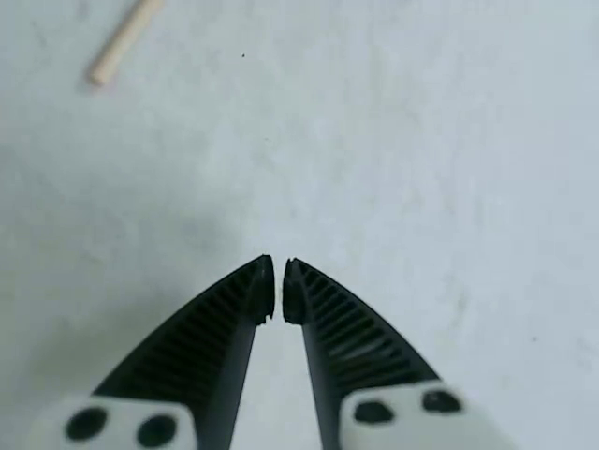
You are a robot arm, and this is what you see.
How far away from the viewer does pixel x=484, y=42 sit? I'd estimate 24.7 cm.
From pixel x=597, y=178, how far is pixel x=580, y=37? Looks like 9.2 cm.
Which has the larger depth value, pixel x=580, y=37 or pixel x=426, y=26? Pixel x=580, y=37 is more distant.
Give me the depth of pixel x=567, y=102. I'd say 26.5 cm.
